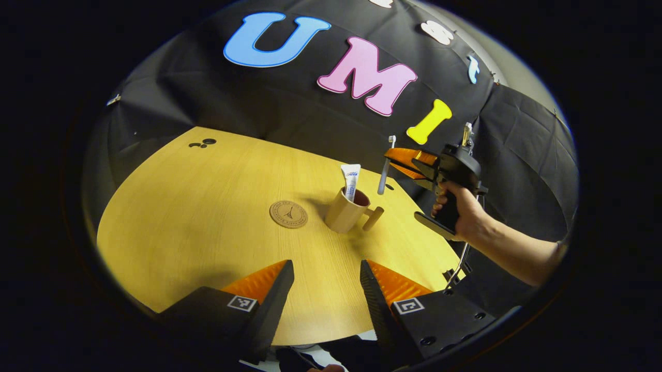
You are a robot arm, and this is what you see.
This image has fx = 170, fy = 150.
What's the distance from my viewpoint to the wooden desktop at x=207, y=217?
Approx. 249 millimetres.
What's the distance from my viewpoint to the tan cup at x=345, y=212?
Approx. 354 millimetres.
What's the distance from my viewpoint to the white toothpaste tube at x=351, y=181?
Approx. 362 millimetres.
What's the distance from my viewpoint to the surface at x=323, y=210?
Approx. 436 millimetres.
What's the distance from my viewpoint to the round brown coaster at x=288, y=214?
Approx. 364 millimetres.
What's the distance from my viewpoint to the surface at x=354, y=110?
Approx. 580 millimetres.
